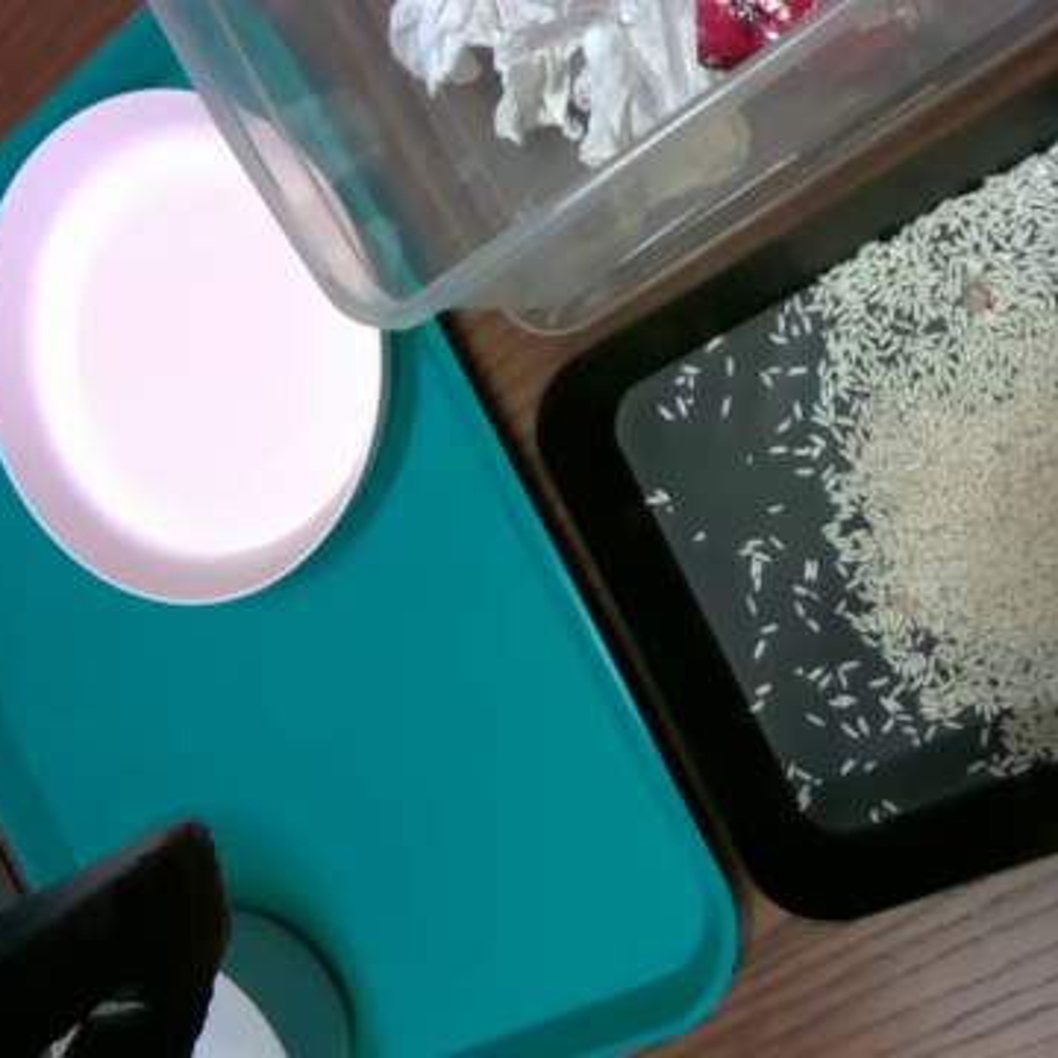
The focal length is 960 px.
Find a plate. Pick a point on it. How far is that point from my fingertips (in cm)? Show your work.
Where the fingertips would meet: pixel (673, 875), depth ~ 9.5 cm
Plate: pixel (177, 368), depth ~ 36.7 cm
Ahead = object depth - fingertip depth = 36.7 - 9.5 = 27.2 cm
Right of the fingertips ~ -19.2 cm
Down from the fingertips ~ -9.5 cm
Total distance = sqrt(ahead**2 + right**2 + down**2) = sqrt(27.2**2 + (-19.2)**2 + (-9.5)**2) = 34.6 cm
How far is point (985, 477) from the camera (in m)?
0.285
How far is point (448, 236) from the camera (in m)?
0.320
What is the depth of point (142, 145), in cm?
34.8
